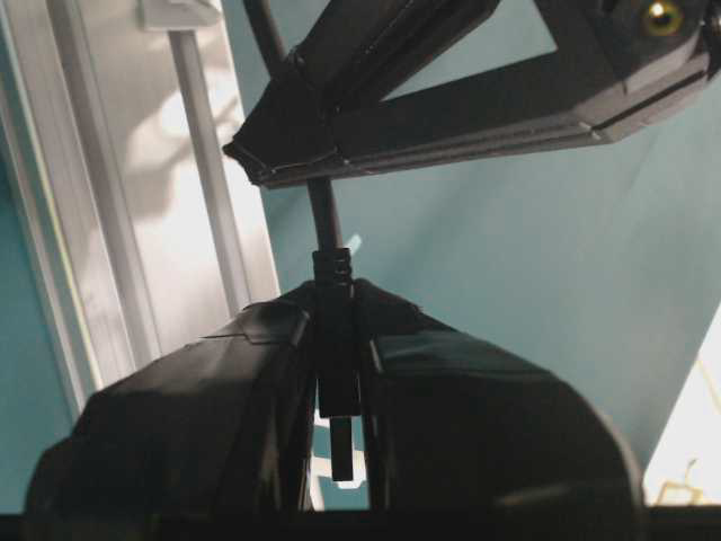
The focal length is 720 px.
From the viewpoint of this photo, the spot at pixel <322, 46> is 133 millimeters away.
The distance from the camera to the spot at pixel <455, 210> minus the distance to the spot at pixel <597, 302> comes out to -71 millimeters.
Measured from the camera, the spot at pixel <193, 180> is 193 millimeters away.
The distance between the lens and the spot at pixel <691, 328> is 441 millimeters.
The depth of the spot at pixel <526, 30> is 328 millimeters.
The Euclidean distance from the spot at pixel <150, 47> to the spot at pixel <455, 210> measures 156 millimeters.
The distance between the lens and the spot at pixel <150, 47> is 184 millimeters.
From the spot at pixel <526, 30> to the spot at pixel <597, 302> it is 143 millimeters.
